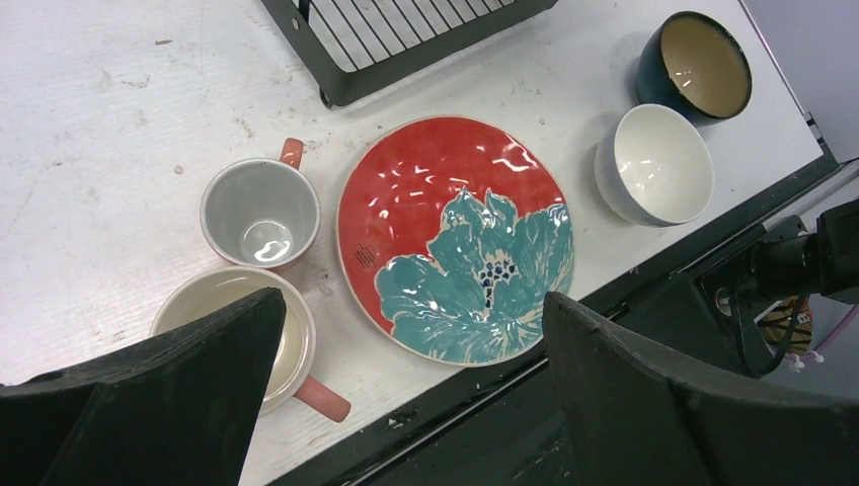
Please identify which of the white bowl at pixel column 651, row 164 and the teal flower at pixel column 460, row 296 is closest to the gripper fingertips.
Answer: teal flower
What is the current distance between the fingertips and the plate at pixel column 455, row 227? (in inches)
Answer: 9.4
